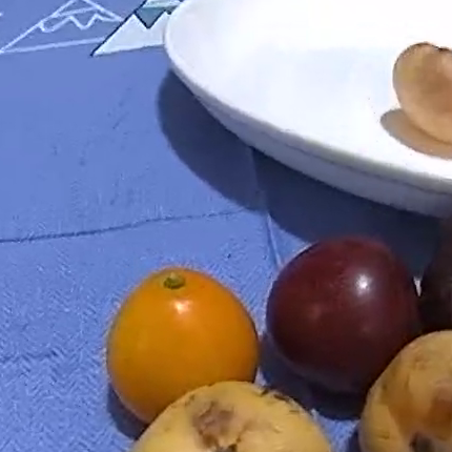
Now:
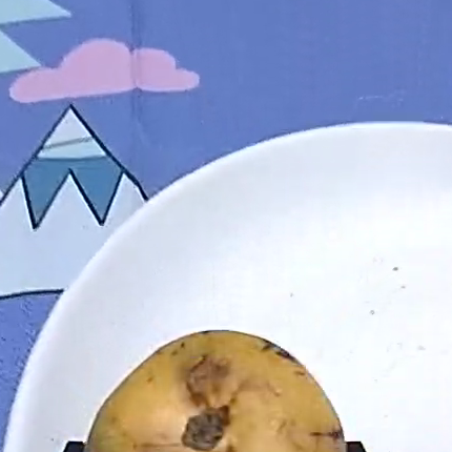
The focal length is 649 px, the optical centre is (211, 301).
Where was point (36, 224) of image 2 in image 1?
[149, 27]
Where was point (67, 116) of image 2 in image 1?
out of view
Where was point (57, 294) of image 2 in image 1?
[168, 47]
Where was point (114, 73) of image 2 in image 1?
out of view
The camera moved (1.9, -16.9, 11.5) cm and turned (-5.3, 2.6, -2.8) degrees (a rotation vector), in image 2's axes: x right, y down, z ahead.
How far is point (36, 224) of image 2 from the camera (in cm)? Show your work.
In image 1: (149, 27)
Lens distortion: too large to triangulate
Estimated depth ≈ 22.5 cm
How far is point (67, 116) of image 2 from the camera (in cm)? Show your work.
In image 1: out of view, so can't triangulate
Estimated depth ≈ 26.8 cm
